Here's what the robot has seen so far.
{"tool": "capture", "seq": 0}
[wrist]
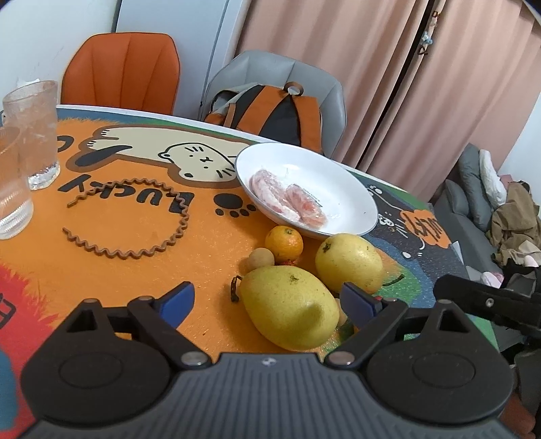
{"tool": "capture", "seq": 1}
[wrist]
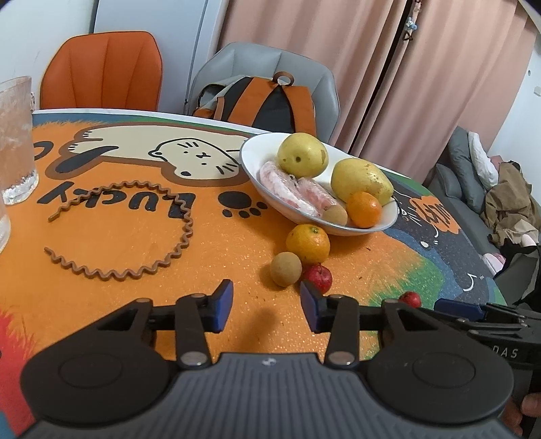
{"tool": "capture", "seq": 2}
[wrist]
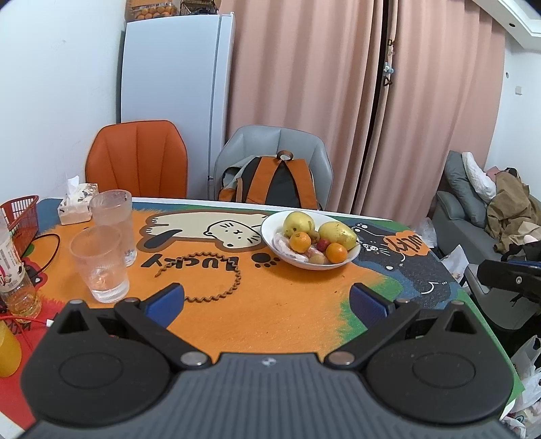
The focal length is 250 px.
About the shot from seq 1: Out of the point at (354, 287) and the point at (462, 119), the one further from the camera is the point at (462, 119).
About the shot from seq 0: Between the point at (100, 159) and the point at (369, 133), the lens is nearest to the point at (100, 159).
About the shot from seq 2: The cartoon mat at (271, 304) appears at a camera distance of 15.2 inches.
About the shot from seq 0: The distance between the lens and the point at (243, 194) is 13.2 inches.
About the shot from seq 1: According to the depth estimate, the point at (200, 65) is 32.9 inches from the camera.
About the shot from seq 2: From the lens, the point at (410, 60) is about 51.9 inches away.
